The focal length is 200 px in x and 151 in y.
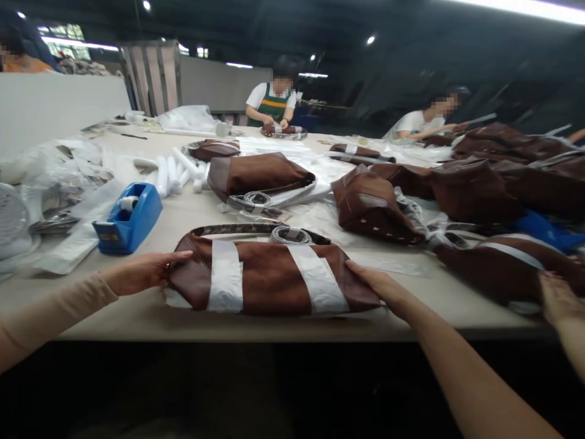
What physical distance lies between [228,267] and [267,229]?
21.4 centimetres

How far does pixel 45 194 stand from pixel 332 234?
0.699 m

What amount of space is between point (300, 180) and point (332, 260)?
1.265 ft

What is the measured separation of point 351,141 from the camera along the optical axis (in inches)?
73.08

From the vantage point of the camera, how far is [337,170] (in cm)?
102.7

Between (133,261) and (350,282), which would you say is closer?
(133,261)

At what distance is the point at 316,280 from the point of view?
13.27 inches

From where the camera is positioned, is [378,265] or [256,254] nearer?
[256,254]

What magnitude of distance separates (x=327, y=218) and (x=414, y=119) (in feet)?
7.283

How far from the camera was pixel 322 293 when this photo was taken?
0.319 meters

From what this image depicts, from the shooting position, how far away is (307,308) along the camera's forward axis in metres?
0.296

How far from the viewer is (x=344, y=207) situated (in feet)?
2.039

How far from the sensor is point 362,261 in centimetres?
51.9

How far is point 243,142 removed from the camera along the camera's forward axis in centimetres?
121.1

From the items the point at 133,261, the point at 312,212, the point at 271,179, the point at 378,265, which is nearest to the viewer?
the point at 133,261

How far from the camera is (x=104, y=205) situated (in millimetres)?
367

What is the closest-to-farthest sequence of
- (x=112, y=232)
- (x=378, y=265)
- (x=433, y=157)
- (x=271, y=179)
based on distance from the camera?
(x=112, y=232) < (x=378, y=265) < (x=271, y=179) < (x=433, y=157)

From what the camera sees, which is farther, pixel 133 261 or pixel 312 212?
pixel 312 212

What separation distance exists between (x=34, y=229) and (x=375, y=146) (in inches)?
80.19

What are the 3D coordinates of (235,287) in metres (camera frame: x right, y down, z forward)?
(-0.081, 0.132, 0.274)

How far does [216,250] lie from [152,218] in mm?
241

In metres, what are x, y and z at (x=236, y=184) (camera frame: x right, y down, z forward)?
(-0.150, -0.129, 0.516)

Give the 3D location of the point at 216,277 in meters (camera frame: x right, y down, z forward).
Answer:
(-0.112, 0.116, 0.275)
